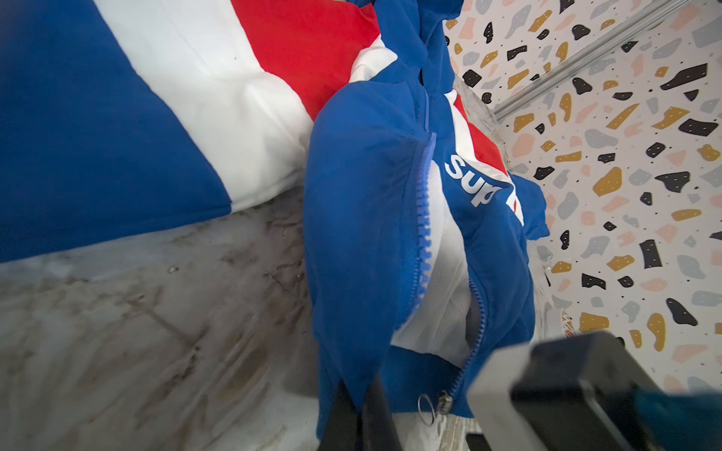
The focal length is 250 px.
Input: What's the depth of the spot at (187, 429) in this frame? Give it in meters. Leave out the unit.
Output: 0.111
Input: How far does the spot at (252, 366) sit from the spot at (120, 349)? Give it in meters. Leave out the unit.
Output: 0.056
Input: From this vantage point, how far off is the spot at (579, 123)? Give it in meters. Leave out the unit.
Output: 0.609
Input: Farther one, the spot at (242, 284) or the spot at (639, 269)?
Output: spot at (639, 269)
Input: What distance is the spot at (120, 349) from the camera at? Give it in meters. Leave out the unit.
Output: 0.104
Input: What's the range from the camera to the spot at (252, 366)? Give it in meters. Leave out the unit.
Output: 0.135
Input: How far is the spot at (532, 137) from me, looking through this camera? Give it in meters. Leave out the unit.
Output: 0.677
